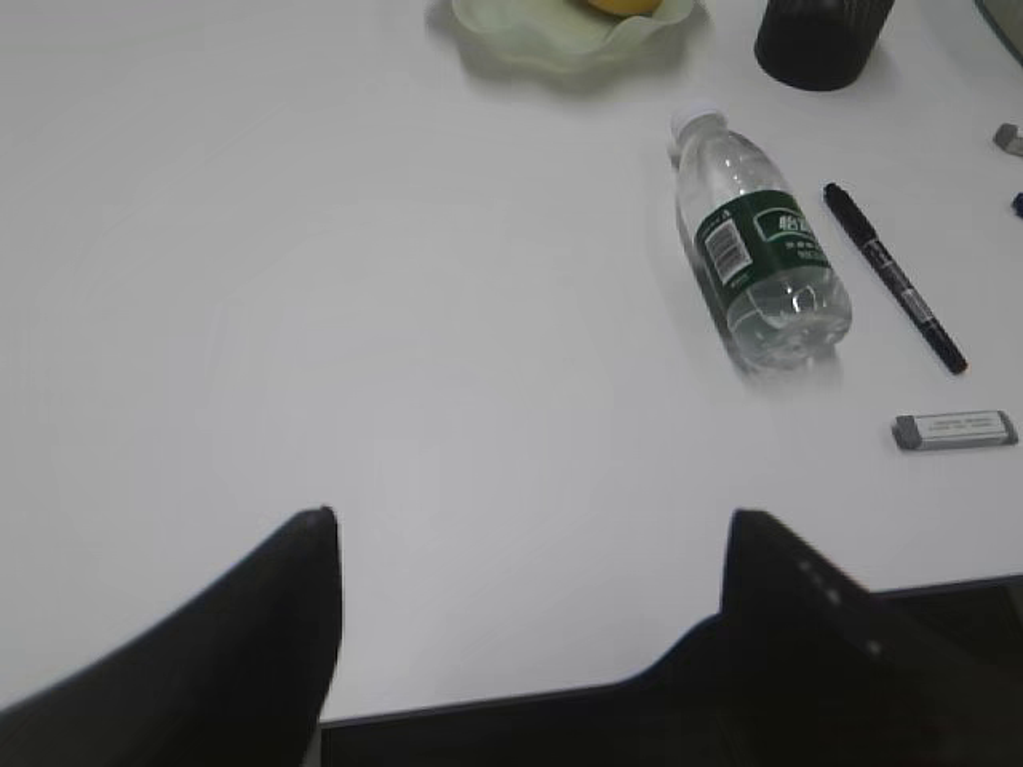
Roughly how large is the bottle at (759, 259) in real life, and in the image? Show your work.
Actual span ≈ 16.2 cm
Edges: (699, 116), (805, 366)
Span in the image = √((805 − 699)² + (366 − 116)²) = 272 px
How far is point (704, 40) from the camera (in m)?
0.582
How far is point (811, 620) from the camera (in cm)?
8.8
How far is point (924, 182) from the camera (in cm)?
50.8
